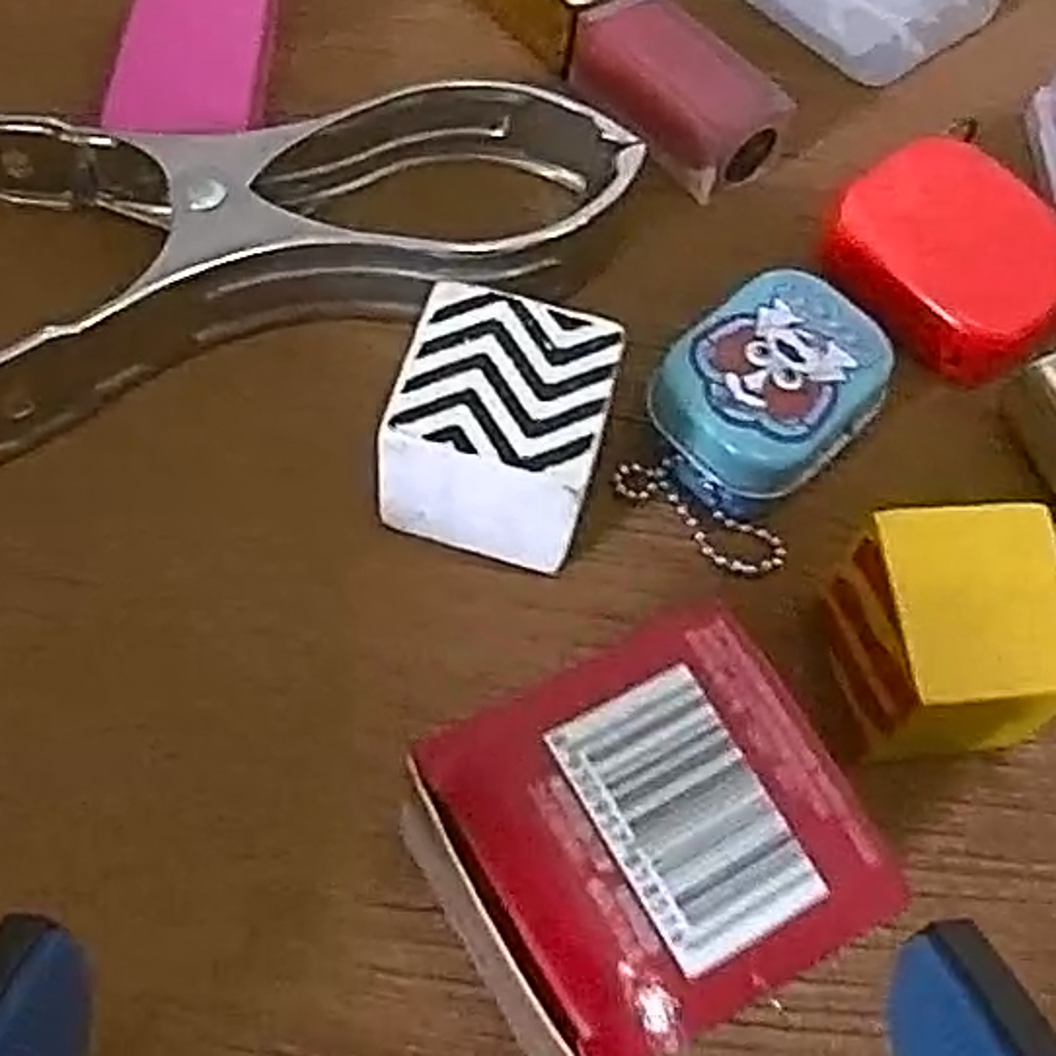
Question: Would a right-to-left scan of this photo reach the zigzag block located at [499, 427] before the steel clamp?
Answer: yes

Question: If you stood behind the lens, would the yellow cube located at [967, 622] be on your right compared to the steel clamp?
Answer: yes

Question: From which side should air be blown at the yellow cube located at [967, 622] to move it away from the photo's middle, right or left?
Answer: left

